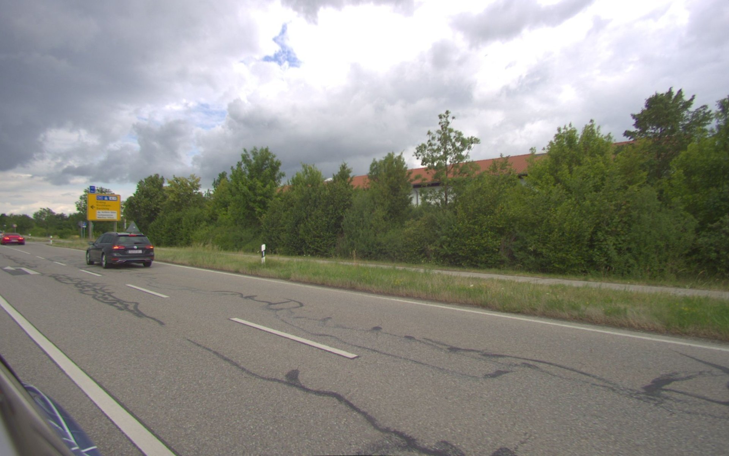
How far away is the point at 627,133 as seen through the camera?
61.7 ft

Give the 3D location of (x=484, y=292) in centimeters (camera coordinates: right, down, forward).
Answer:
(273, 139, 821)

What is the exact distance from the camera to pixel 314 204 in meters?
24.0

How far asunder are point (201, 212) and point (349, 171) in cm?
2310

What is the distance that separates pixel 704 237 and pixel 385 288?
10422 mm

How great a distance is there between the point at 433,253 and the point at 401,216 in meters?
4.52

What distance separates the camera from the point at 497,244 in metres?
15.6

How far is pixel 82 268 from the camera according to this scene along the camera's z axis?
1648 cm

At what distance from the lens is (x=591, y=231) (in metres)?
13.1

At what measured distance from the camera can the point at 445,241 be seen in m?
16.6

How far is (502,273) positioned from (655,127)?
11.0 metres

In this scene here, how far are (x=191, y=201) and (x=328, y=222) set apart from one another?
82.7 ft

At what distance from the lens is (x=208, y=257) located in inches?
782

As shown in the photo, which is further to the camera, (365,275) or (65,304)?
(365,275)

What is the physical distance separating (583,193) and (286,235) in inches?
685

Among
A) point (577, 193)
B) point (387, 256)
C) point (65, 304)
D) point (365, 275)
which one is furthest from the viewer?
point (387, 256)

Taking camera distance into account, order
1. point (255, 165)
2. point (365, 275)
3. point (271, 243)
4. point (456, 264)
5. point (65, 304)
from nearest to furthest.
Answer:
point (65, 304) < point (365, 275) < point (456, 264) < point (271, 243) < point (255, 165)

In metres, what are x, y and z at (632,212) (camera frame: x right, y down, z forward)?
(8.96, -0.46, 12.39)

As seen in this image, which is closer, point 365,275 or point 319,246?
point 365,275

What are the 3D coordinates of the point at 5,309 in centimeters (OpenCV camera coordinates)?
(-690, 157, 739)

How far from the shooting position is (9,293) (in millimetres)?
9350

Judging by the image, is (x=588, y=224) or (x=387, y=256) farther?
(x=387, y=256)

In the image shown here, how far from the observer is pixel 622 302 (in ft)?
23.1
